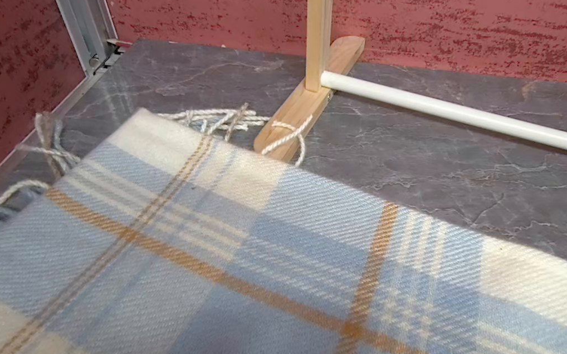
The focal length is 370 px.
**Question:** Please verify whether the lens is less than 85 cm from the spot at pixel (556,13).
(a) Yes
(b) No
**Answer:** a

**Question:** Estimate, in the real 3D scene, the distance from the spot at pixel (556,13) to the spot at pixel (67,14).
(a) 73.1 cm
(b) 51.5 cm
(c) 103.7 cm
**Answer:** b

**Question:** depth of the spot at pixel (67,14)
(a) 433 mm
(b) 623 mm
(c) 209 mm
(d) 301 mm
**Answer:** a

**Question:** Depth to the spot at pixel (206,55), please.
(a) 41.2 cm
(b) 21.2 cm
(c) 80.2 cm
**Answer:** a

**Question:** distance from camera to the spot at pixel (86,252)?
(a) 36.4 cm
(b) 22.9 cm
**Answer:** b

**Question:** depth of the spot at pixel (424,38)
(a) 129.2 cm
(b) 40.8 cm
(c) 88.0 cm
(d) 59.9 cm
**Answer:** b

